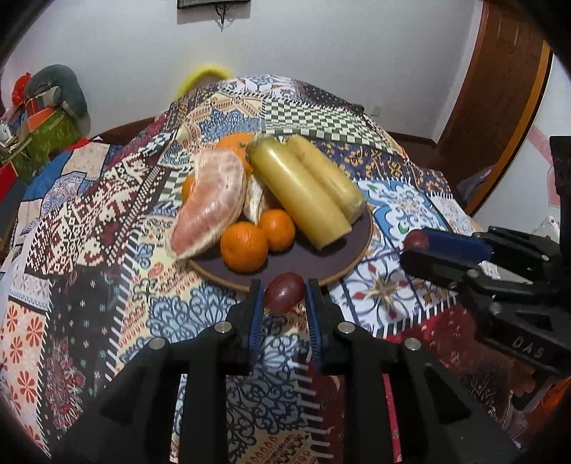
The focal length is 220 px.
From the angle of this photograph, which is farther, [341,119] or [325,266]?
[341,119]

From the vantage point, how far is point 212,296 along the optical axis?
0.527 feet

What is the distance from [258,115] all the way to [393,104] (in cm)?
160.5

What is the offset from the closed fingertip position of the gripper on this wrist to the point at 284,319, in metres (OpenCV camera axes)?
(-0.001, 0.033, 0.026)

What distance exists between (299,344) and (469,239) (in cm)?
14.2

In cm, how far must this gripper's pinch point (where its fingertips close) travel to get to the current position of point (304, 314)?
4.6

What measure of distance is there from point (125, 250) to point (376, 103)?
183.5 cm

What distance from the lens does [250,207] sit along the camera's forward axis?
189mm

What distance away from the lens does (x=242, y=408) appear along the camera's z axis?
10.4 cm

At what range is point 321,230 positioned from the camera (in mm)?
171

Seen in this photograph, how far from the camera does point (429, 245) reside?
133 mm

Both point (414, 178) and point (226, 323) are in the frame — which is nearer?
point (226, 323)

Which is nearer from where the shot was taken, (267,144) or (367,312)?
(367,312)

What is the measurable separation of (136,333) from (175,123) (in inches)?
17.74

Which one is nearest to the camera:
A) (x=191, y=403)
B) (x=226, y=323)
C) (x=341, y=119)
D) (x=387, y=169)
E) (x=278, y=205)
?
(x=191, y=403)

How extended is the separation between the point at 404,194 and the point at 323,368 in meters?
0.285

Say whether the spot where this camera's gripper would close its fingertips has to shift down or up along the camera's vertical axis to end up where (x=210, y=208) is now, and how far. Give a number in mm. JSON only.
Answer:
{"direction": "up", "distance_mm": 51}

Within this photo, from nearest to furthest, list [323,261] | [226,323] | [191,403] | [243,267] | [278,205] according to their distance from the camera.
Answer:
[191,403]
[226,323]
[243,267]
[323,261]
[278,205]

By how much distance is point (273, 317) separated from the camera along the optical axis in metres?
0.157

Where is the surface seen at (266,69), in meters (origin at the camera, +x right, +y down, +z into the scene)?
(-0.123, -0.992, 1.084)

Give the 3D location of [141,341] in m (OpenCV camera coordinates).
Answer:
(-0.106, 0.082, 0.119)

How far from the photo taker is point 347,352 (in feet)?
0.223

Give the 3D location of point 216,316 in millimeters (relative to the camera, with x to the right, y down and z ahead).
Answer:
(-53, 66, 153)

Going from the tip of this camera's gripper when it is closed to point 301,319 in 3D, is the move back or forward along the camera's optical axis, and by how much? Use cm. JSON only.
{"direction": "forward", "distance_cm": 2.8}

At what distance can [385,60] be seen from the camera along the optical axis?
111.1cm

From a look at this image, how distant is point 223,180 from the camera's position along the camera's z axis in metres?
0.166

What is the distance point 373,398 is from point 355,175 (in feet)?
0.964
